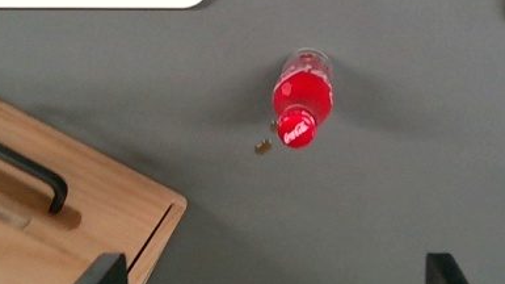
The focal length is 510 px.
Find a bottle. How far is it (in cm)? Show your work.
Pixel: (303, 96)
Opposite edges: (273, 98), (332, 98)
Size in the image = 332 − 273 = 59 px
True size ≈ 5.0 cm
Depth = focal length × true size ÷ size in the image = 510 × 5.0 ÷ 59 = 43.2 cm
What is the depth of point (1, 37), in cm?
54.4
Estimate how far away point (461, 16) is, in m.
0.523
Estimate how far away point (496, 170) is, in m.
0.566
